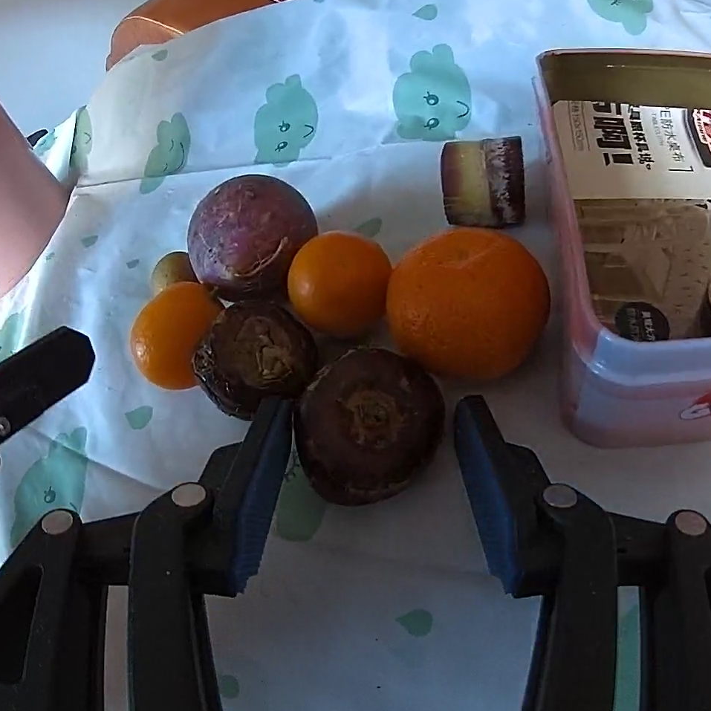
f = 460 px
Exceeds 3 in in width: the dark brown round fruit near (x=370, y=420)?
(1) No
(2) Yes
(1)
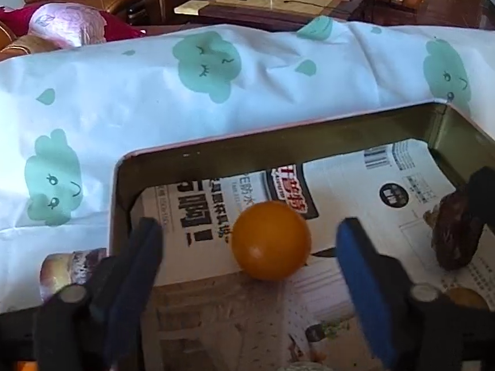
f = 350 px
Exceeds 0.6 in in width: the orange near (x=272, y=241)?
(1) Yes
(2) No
(1)
